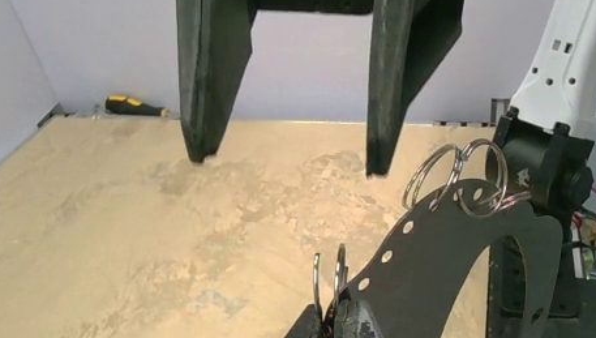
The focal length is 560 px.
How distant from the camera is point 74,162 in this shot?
853 mm

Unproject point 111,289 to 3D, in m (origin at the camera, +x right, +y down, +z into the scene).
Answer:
(-0.197, 0.129, 0.617)

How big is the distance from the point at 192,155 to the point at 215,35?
2.8cm

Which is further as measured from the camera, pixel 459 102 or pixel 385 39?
pixel 459 102

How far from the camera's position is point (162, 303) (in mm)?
584

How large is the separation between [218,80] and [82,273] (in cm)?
57.5

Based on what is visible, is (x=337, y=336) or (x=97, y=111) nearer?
(x=337, y=336)

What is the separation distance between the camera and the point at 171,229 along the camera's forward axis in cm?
68.5

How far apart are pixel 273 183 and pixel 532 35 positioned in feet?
1.28

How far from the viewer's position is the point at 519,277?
51.7 centimetres

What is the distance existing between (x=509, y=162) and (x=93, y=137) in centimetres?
65.8

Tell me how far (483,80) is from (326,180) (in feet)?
0.88

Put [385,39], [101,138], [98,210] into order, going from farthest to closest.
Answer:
[101,138]
[98,210]
[385,39]

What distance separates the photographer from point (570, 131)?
435 mm

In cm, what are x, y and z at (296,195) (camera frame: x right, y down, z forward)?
(0.0, 3.3, 70.0)

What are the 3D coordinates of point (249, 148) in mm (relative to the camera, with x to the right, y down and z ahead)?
(-65, -28, 808)

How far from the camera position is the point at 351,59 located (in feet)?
2.66

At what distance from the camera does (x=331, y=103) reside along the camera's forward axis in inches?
33.92

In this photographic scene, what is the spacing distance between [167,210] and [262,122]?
0.723 feet

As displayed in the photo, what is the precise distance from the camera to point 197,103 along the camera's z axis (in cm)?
12.8

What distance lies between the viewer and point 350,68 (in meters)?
0.82

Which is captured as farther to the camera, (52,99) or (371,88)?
(52,99)

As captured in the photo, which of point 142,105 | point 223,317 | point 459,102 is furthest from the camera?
point 142,105
